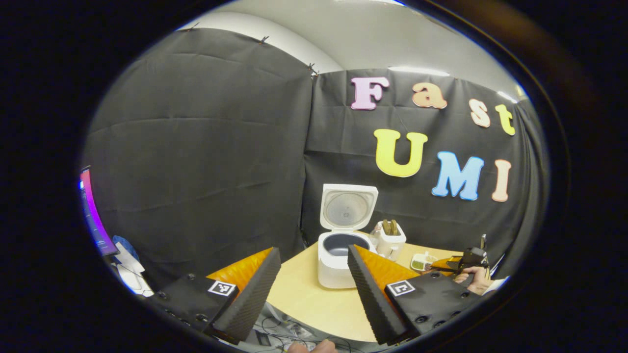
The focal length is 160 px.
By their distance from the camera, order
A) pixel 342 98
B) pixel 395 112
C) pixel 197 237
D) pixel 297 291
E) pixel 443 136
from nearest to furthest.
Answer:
pixel 297 291
pixel 197 237
pixel 443 136
pixel 395 112
pixel 342 98

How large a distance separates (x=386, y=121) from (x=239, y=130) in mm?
926

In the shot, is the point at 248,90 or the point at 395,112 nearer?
the point at 248,90

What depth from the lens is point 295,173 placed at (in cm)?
115.7

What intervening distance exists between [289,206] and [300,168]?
0.34 m

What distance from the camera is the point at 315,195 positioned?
1.24 metres

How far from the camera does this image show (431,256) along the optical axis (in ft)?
2.01

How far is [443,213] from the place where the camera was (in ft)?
2.46

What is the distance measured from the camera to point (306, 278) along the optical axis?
0.56 meters

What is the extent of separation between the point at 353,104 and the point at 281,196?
3.089 feet

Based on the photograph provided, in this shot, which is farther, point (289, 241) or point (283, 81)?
point (289, 241)

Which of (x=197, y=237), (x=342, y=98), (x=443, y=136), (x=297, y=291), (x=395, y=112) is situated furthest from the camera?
(x=342, y=98)

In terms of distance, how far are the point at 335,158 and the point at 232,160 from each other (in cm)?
70.3

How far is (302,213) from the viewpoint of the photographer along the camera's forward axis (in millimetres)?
1345

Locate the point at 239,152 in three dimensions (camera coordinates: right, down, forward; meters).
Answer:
(-0.405, -0.163, 0.764)

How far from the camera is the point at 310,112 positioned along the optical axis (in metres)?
1.21

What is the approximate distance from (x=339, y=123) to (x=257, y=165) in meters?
0.69

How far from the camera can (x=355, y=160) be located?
1052 millimetres

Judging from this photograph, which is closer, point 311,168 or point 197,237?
point 197,237

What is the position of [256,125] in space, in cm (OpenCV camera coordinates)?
(-34.2, -35.6, 82.2)

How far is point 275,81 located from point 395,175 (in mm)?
1083

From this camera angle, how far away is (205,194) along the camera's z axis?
624mm

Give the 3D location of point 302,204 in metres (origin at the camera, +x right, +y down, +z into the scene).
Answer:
(-0.101, 0.247, 1.321)
